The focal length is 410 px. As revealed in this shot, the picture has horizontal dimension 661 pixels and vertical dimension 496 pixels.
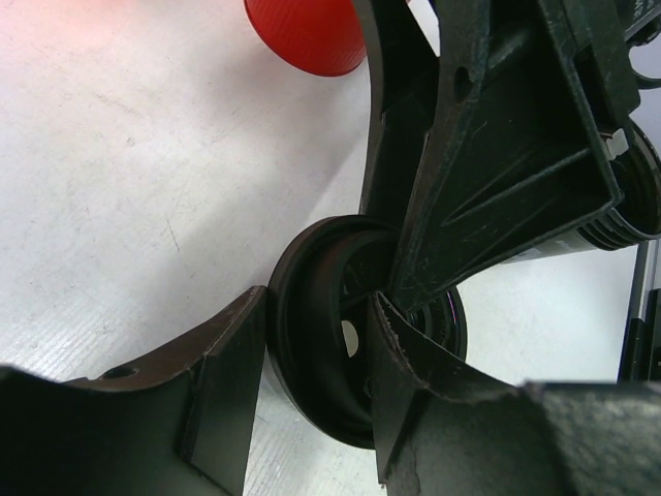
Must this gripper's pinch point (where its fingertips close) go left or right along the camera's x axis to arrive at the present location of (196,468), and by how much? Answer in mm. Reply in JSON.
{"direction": "left", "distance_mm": 19}

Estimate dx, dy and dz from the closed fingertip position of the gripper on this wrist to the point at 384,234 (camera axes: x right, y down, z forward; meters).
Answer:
(0.027, -0.024, 0.007)

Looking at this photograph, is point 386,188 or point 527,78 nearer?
point 527,78

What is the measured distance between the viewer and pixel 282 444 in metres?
0.221

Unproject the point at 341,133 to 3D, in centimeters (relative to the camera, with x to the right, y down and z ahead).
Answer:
(0.9, -8.6, 29.3)

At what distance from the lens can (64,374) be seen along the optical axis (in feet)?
0.603

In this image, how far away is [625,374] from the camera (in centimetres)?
38.3

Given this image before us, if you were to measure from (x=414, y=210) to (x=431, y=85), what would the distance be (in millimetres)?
65

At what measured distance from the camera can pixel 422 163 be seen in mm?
130

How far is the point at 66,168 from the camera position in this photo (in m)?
0.205

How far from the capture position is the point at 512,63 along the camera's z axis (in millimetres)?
107

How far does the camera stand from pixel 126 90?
0.229 m

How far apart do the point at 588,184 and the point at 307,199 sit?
169mm

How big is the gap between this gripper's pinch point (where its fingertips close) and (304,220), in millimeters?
119

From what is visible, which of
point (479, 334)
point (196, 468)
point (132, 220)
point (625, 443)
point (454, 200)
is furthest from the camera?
point (479, 334)

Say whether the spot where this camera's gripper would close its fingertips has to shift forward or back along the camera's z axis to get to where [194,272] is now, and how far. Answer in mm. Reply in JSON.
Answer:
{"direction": "forward", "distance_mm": 73}

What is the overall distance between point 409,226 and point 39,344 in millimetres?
172

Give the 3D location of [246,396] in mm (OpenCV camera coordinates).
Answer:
(-22, 39, 111)

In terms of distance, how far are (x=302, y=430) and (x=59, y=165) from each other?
19.0 centimetres

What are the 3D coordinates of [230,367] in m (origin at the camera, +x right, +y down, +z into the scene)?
(-0.022, 0.026, 0.094)

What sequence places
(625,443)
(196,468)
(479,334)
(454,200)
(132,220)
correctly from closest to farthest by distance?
(625,443)
(196,468)
(454,200)
(132,220)
(479,334)

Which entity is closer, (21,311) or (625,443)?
(625,443)

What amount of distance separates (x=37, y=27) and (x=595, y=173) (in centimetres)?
27.2

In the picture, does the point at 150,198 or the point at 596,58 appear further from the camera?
the point at 150,198

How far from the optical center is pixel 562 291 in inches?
14.59

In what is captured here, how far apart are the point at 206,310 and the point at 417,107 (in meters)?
0.147

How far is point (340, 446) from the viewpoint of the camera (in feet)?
0.772
